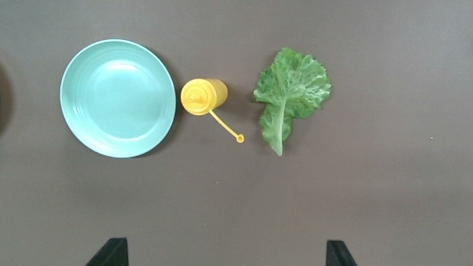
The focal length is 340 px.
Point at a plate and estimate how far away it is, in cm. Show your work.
Pixel: (117, 89)
Edge pixels: (118, 39), (118, 157)
Apparent span = 157 - 39 = 118 px
Real span ≈ 19.9 cm
Distance from the camera = focal length * real span / apparent span = 340 * 19.9 / 118 = 57.3 cm
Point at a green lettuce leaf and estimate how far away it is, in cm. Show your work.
Pixel: (294, 86)
Edge pixels: (260, 126), (315, 60)
Apparent span = sqrt((315 - 260)^2 + (126 - 60)^2) = 86 px
Real span ≈ 14.1 cm
Distance from the camera = focal length * real span / apparent span = 340 * 14.1 / 86 = 55.7 cm
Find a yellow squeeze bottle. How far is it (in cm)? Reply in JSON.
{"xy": [202, 95], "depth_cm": 43.1}
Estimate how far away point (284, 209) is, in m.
0.61
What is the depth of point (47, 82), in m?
0.59
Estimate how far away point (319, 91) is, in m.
0.56
